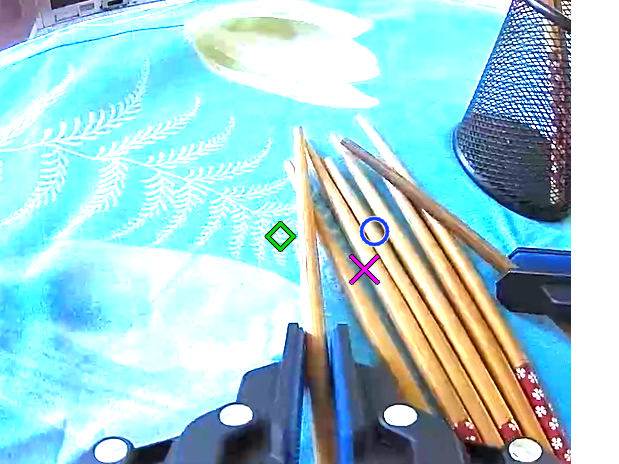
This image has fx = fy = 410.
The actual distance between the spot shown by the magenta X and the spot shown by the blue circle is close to 0.017 meters.
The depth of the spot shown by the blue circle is 0.155 meters.
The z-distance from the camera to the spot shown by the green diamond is 0.155 meters.
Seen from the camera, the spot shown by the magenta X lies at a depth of 0.149 meters.
